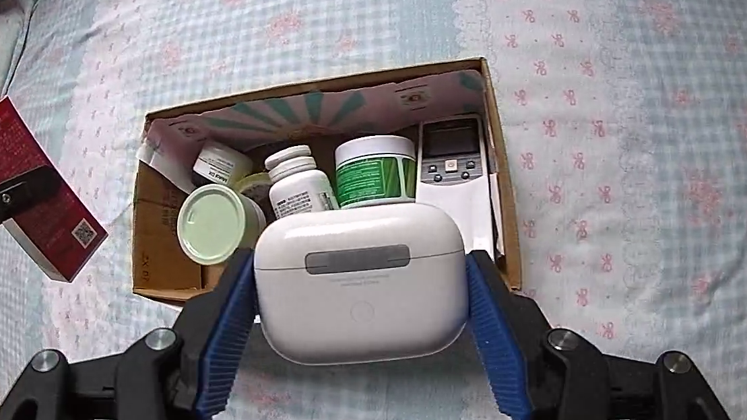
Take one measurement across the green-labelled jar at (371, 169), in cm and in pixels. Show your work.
True size ≈ 6.5 cm
Opposite edges: (335, 173), (416, 166)
Size in the image = √((416 − 335)² + (173 − 166)²) = 81 px
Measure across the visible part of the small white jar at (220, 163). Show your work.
True size ≈ 5.7 cm
Opposite edges: (195, 162), (253, 166)
Size in the image = √((253 − 195)² + (166 − 162)²) = 58 px
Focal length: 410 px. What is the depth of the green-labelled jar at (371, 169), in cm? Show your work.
Distance from the camera = focal length × true size / size in the image = 410 × 6.5 / 81 = 32.9 cm
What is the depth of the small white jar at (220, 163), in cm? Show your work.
Distance from the camera = focal length × true size / size in the image = 410 × 5.7 / 58 = 40.3 cm
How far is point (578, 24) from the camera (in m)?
0.36
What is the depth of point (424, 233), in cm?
9.9
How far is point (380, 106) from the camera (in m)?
0.34
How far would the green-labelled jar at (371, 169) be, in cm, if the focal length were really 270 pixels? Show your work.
Distance from the camera = focal length × true size / size in the image = 270 × 6.5 / 81 = 21.7 cm
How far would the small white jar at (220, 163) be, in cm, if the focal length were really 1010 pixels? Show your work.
Distance from the camera = focal length × true size / size in the image = 1010 × 5.7 / 58 = 99.3 cm
